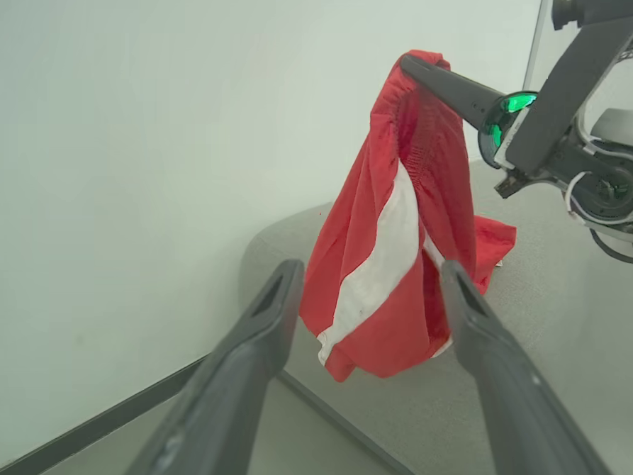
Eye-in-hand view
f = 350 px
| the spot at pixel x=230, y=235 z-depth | 29 in |
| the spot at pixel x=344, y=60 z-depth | 31 in |
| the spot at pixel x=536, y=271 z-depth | 21 in |
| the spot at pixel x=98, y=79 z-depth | 20 in |
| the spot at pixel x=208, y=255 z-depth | 28 in |
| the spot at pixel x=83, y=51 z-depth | 19 in |
